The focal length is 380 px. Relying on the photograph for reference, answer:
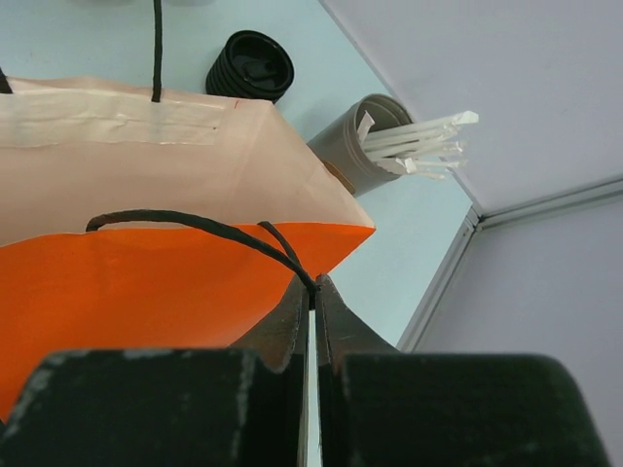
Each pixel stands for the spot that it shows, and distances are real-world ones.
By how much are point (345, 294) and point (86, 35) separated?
46.5cm

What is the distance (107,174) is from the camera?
24.6 cm

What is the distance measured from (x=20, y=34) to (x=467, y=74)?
625 millimetres

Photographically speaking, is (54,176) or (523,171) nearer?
(54,176)

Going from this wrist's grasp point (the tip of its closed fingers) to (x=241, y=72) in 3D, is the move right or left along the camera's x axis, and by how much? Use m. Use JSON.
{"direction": "left", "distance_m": 0.089}

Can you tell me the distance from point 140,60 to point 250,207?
330 mm

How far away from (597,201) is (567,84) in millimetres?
210

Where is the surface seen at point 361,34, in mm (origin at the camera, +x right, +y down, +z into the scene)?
(84, -370, 694)

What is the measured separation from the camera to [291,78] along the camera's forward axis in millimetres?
475

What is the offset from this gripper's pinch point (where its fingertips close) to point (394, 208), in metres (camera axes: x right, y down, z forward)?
(0.136, -0.064, 0.503)

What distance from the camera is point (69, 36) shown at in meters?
0.434

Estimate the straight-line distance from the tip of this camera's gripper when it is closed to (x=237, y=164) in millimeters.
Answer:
147

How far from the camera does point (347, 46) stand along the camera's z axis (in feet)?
2.199

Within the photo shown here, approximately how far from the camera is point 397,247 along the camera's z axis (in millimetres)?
635

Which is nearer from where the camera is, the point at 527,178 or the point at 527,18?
the point at 527,18

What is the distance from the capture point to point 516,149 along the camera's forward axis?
685 millimetres

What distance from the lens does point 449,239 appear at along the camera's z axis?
71.3 cm

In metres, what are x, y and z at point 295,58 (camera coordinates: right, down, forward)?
(-0.032, -0.282, 0.603)

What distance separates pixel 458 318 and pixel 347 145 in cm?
38.8

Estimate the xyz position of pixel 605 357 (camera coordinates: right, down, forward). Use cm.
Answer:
(33.5, 14.1, 43.5)

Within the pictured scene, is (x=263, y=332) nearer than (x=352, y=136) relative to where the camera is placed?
Yes

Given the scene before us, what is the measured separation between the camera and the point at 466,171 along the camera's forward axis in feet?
2.505

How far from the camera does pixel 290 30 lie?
0.609 meters

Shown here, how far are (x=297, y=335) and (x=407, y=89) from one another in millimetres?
724

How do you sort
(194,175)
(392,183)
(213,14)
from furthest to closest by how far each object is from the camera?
(392,183) > (213,14) > (194,175)

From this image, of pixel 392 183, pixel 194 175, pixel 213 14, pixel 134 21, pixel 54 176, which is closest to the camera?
pixel 54 176

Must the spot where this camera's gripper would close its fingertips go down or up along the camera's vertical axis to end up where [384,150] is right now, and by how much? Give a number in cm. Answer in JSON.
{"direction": "up", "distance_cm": 12.7}
